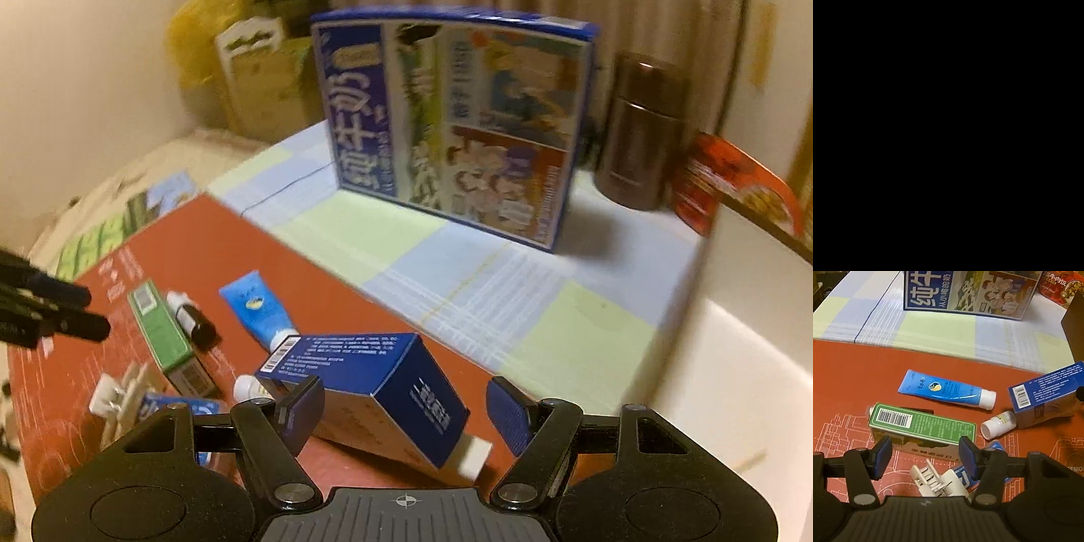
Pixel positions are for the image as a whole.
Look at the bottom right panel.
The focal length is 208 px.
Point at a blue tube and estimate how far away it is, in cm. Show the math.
Pixel: (945, 392)
Edge pixels: (902, 381), (995, 400)
Size in the image = sqrt((995 - 902)^2 + (400 - 381)^2) = 95 px
Real size: about 14.0 cm
Depth = focal length * real size / size in the image = 208 * 14.0 / 95 = 30.7 cm
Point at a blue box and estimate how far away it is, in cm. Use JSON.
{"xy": [1051, 391], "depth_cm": 22.6}
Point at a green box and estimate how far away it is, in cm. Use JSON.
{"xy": [923, 426], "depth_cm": 21.7}
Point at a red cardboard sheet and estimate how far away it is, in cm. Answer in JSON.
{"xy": [826, 385], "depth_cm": 30.0}
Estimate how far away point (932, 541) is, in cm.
4.4
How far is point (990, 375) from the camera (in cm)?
33.9
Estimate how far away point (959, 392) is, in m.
0.295
